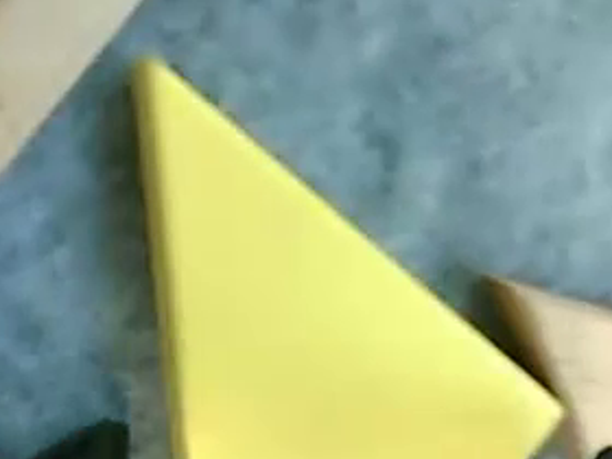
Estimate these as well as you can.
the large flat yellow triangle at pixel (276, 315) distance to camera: 4.3 inches.
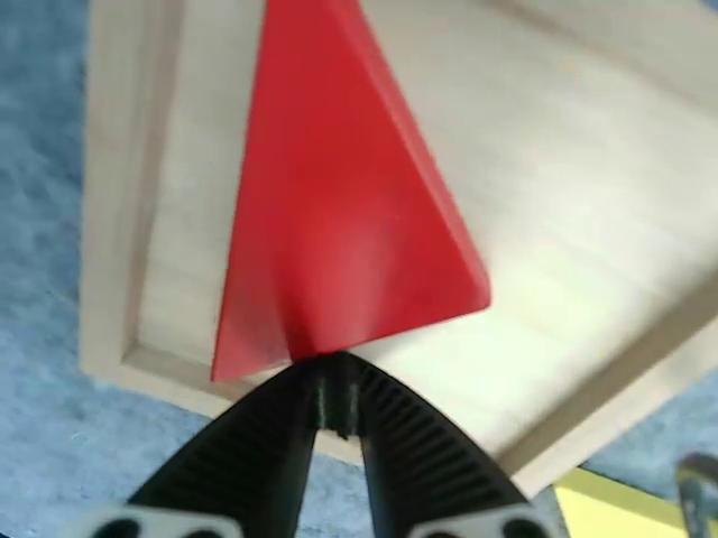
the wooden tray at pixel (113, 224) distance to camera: 3.8 inches.
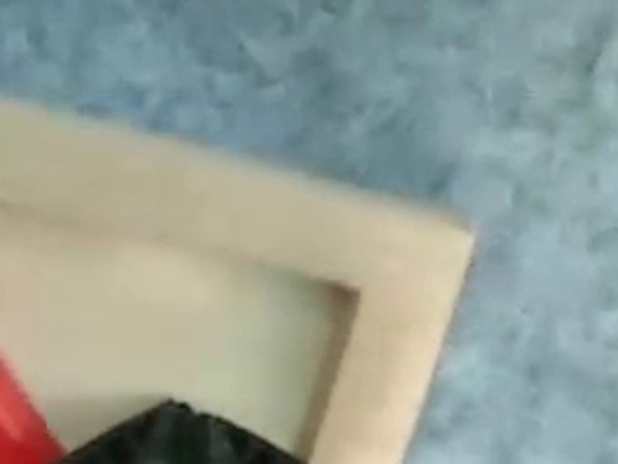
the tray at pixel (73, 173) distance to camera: 4.1 inches.
